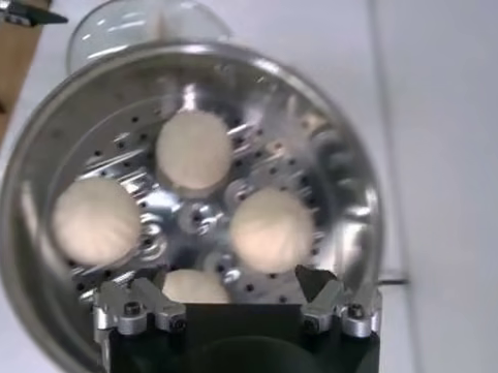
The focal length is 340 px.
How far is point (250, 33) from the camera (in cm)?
61.9
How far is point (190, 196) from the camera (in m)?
0.34
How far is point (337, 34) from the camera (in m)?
0.65
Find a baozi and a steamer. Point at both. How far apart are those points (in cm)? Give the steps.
Baozi: at (272, 229), depth ~ 28.9 cm
Steamer: at (28, 156), depth ~ 27.3 cm
Difference in the image plane ~ 20.9 cm
Depth difference = 28.9 - 27.3 = 1.6 cm
Total distance = sqrt(difference in the image plane**2 + depth difference**2) = sqrt(20.9**2 + 1.6**2) = 21.0 cm
